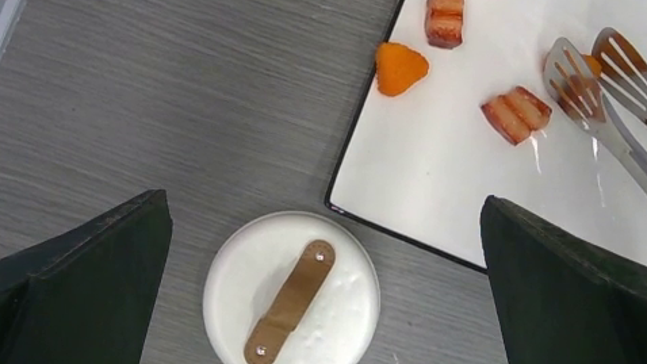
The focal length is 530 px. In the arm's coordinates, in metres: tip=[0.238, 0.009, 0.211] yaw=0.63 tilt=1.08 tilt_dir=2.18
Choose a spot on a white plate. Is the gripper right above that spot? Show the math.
White plate: at (422, 158)
Spot straight below the gripper: (312, 227)
Offset right in the image ~ 0.070 m
Offset up in the image ~ 0.045 m
Image right, in the arm's axes = (cos(yaw), sin(yaw)) = (cos(0.63), sin(0.63)) = (0.808, 0.589)
Image up, in the arm's axes = (-sin(yaw), cos(yaw)) = (-0.589, 0.808)
Move = offset right * image right + offset up * image up = 0.070 * (0.808, 0.589) + 0.045 * (-0.589, 0.808) = (0.030, 0.078) m
New position = tip + move = (0.238, 0.009) + (0.030, 0.078) = (0.268, 0.087) m
Length of the move = sqrt(0.030**2 + 0.078**2) = 0.084 m
Lined up (within 0.02 m)? 0.084 >= 0.02, so no
